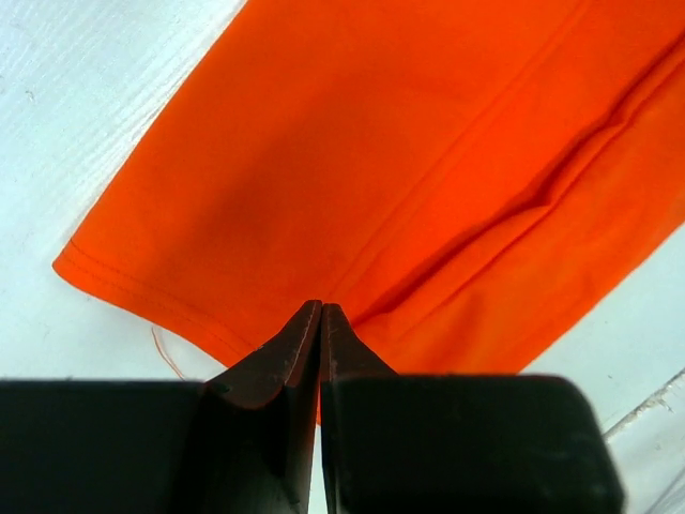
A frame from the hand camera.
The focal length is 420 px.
Which is the more faraway one, the point at (299,291) or the point at (654,259)? Reply in plain English.
the point at (654,259)
So is the point at (660,252) further from the camera than 200 mm, would you say?
Yes.
What's the distance to the point at (29,282) from the camera position? Reply in plain English.
Around 199 mm.
Estimate the distance between the camera and the point at (675,316). Reply in plain English.
Roughly 274 mm from the viewpoint.
How far is the point at (553,97) from the point at (675,316)? Reply in plain English.
Roughly 179 mm in a straight line.
